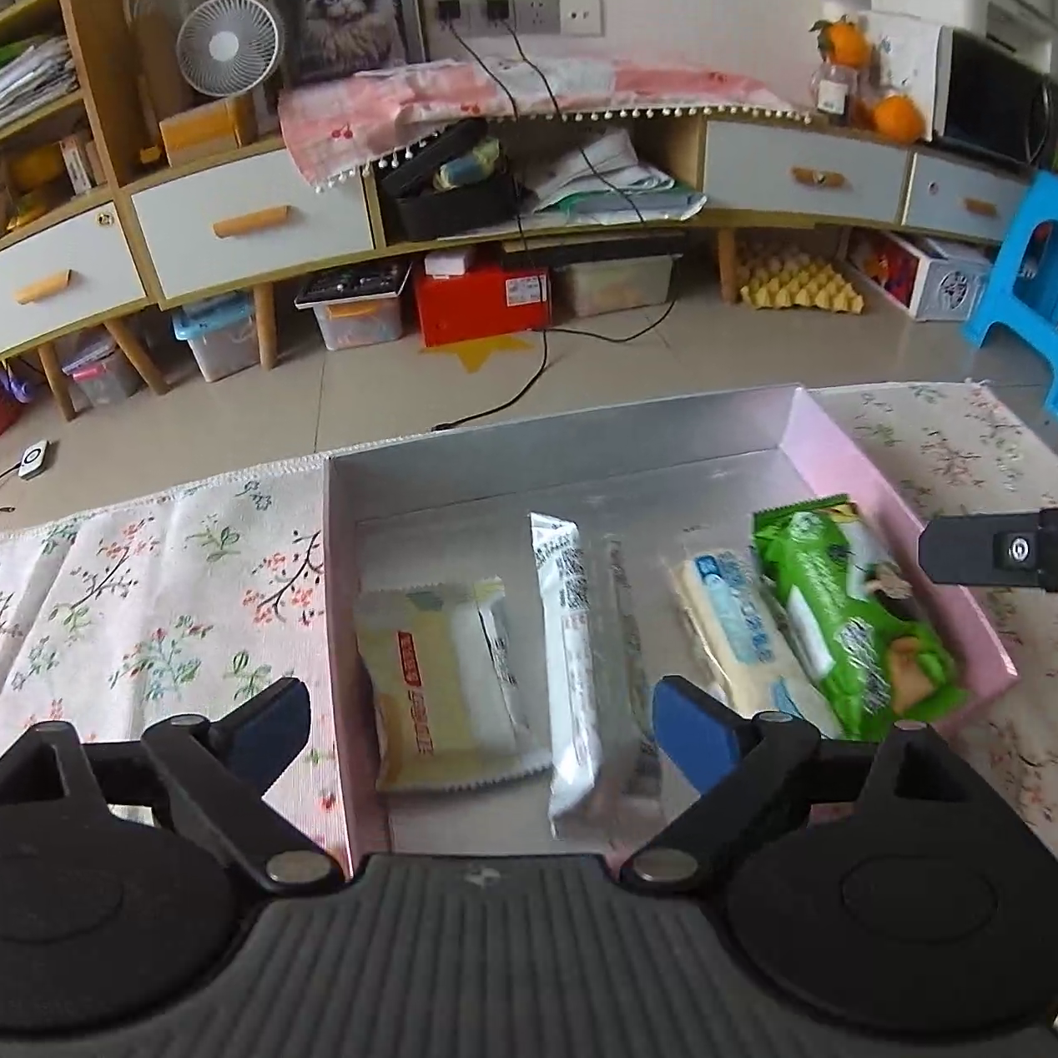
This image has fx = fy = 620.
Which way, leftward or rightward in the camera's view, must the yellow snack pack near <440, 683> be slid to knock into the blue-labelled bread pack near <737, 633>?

Rightward.

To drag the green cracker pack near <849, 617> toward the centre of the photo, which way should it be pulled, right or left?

Left.

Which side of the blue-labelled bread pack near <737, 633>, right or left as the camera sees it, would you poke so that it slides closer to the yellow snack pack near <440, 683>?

Right.

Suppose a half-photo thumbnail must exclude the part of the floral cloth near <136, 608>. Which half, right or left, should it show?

Right.

